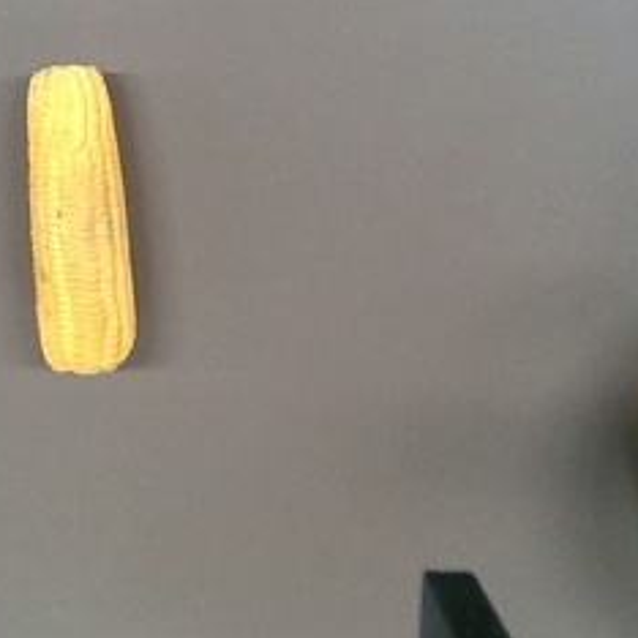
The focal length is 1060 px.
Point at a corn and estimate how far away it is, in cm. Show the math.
Position in the image: (83, 268)
Edge pixels: (68, 65), (90, 373)
Span in the image = sqrt((90 - 68)**2 + (373 - 65)**2) = 309 px
True span ~ 15.3 cm
Distance from the camera = focal length * true span / span in the image = 1060 * 15.3 / 309 = 52.5 cm
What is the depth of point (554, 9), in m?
0.532
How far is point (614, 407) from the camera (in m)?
0.566
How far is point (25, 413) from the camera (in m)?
0.576
